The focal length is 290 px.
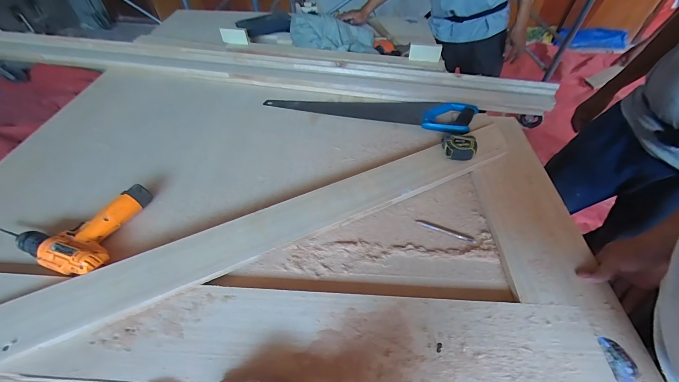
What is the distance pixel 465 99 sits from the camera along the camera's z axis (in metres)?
0.890

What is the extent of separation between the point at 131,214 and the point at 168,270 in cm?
18.3

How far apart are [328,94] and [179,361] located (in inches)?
30.47

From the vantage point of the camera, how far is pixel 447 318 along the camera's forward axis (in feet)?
1.588

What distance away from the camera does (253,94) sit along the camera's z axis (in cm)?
92.7

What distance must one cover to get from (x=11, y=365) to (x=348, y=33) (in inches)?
44.26

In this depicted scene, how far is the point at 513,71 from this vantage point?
232.5 centimetres

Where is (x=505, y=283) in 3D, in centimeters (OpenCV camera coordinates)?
(30.8, 17.0, 54.4)

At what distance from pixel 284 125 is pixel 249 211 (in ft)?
0.970

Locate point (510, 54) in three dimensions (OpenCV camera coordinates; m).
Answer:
(0.680, -0.543, 1.171)

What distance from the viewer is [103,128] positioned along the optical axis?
0.765m

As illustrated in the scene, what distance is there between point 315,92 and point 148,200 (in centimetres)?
55.9

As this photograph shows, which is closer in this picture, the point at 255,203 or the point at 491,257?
the point at 491,257

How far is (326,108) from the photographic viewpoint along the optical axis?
88.7 centimetres

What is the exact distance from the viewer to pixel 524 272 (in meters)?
0.534

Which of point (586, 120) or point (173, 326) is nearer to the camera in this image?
point (173, 326)

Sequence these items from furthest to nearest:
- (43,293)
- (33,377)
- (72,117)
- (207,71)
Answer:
1. (207,71)
2. (72,117)
3. (43,293)
4. (33,377)

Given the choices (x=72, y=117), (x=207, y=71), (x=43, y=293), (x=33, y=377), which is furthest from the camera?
(x=207, y=71)

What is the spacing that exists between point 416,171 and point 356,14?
0.874 m

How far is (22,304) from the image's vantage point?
1.522 ft

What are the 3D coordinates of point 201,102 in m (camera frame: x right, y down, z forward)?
(-0.412, -0.263, 0.878)

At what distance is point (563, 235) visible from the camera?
0.598 metres
